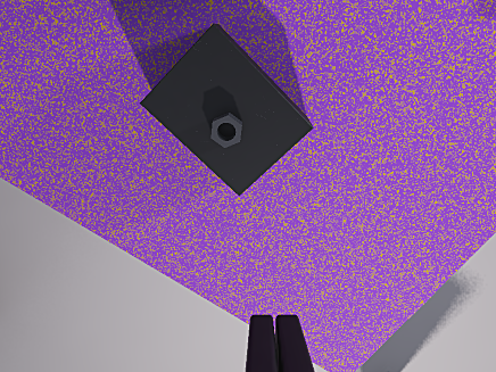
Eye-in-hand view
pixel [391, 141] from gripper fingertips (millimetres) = 335
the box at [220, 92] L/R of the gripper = left
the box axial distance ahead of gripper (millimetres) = 255
